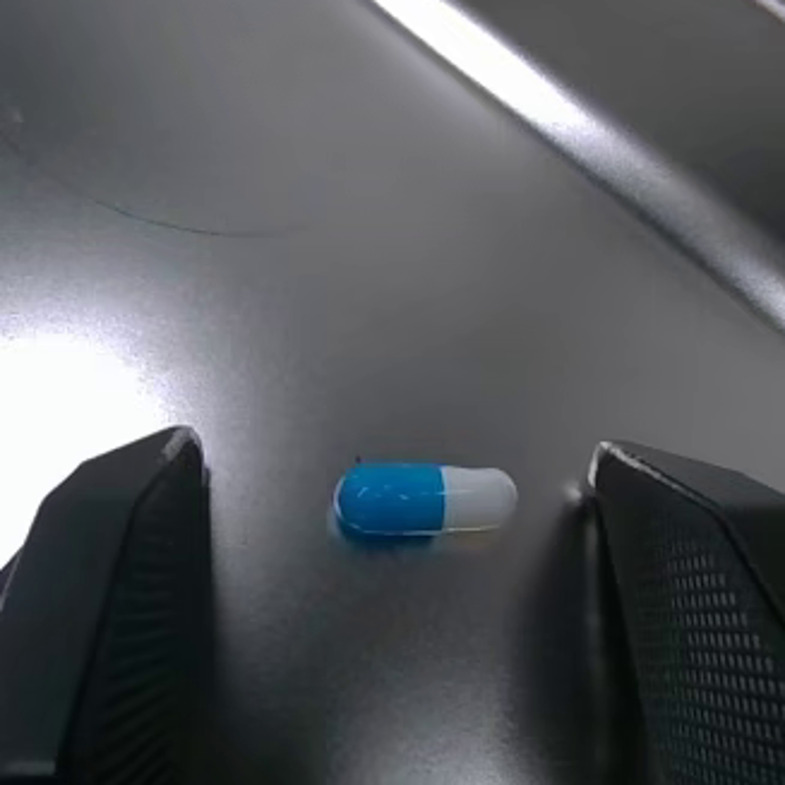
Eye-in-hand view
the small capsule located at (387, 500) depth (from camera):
4 inches
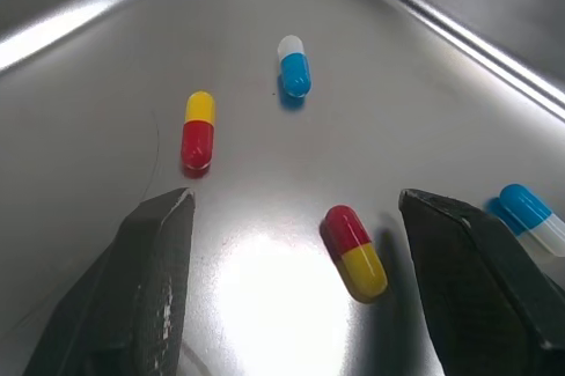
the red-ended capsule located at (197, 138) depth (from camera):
4 inches
